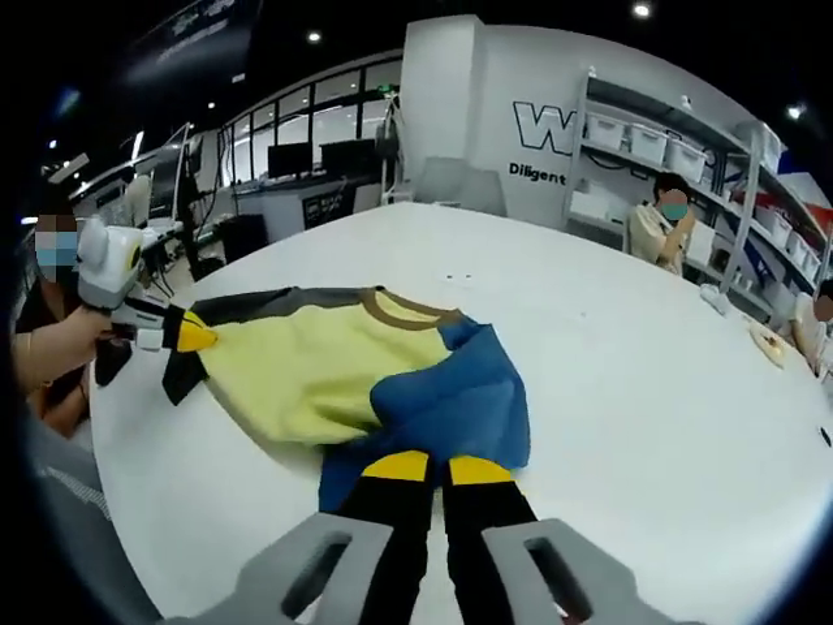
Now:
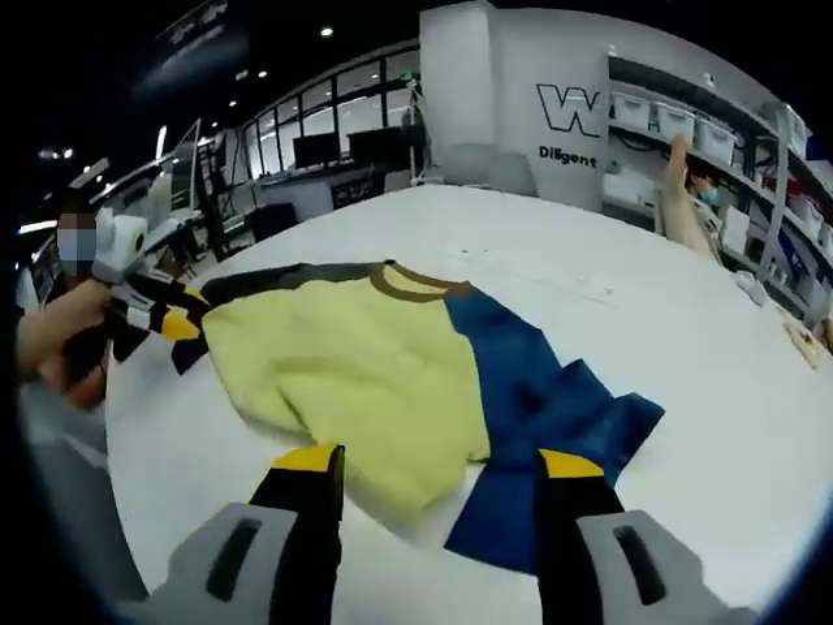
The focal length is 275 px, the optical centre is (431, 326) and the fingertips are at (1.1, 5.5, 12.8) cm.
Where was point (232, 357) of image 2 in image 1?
[236, 383]
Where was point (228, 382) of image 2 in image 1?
[236, 408]
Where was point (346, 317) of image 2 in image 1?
[344, 343]
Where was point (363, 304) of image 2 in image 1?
[359, 331]
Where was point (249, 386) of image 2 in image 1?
[259, 414]
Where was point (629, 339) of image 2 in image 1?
[597, 356]
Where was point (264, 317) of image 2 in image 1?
[263, 343]
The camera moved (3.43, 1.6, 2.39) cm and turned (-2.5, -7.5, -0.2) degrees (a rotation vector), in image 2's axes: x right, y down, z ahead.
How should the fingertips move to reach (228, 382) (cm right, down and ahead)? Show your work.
In image 1: (236, 408)
Lens distortion: too large to triangulate
Estimated depth ≈ 20.0 cm
Right of the camera ≈ -18.9 cm
Down from the camera ≈ 5.2 cm
Offset = (right, down, depth) - fingertips = (-18.9, 5.2, 20.0) - (1.1, 5.5, 12.8) = (-20.0, -0.3, 7.2) cm
Between the fingers? no
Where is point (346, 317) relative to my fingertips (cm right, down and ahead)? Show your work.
In image 1: (344, 343)
Lens distortion: small
With the camera's turn undone = (344, 343) rotated by (2.5, 7.5, 0.2) degrees = (382, 330)
Disparity in x = 382 - 346 = 36 px
Pixels from centre = 382 - 431 = -49 px
Depth = (focal length × move right - pixels from centre × move ahead) / disparity = (275 × 3.43 - (-49) × 2.39) / 36 = (943.25 - (-117.11)) / 36 = 1060.36 / 36 = 29.5 cm
Right of the camera ≈ -9.4 cm
Down from the camera ≈ -1.0 cm
Offset = (right, down, depth) - fingertips = (-9.4, -1.0, 29.5) - (1.1, 5.5, 12.8) = (-10.5, -6.5, 16.7) cm
Between the fingers? no
